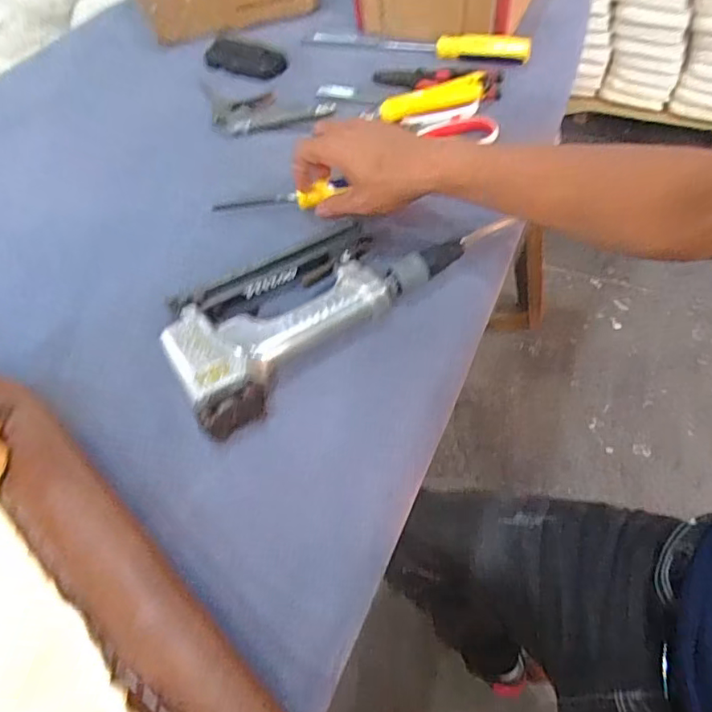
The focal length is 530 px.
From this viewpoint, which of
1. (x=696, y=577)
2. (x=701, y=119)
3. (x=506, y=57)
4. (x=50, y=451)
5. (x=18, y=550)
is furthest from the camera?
(x=701, y=119)

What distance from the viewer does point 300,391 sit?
0.40 meters

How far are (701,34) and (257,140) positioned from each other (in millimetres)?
1418

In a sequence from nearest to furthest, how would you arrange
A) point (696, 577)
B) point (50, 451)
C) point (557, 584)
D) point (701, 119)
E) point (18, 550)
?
point (18, 550)
point (50, 451)
point (696, 577)
point (557, 584)
point (701, 119)

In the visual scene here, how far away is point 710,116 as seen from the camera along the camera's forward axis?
1.46 meters

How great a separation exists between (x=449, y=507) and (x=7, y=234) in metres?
0.54

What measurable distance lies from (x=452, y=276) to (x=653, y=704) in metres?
0.38

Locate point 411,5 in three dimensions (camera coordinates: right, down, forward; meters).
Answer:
(0.073, -0.445, 0.666)

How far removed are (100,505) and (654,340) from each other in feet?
4.18

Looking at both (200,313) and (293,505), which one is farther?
(200,313)

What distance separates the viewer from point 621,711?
39.2 centimetres

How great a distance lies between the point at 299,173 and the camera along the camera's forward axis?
495mm

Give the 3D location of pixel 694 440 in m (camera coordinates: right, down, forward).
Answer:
(0.743, 0.185, 1.079)

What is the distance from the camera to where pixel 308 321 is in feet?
1.36

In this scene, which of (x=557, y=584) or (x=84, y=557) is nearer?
(x=84, y=557)

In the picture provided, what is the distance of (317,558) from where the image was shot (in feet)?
1.12

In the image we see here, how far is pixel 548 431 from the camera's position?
1.16 meters

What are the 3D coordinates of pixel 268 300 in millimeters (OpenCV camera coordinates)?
(-71, -47, 458)

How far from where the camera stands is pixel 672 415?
1.13 meters

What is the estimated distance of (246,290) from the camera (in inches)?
17.71

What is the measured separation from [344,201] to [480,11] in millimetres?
416

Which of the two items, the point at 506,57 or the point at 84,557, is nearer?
the point at 84,557

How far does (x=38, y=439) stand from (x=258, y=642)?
200 mm
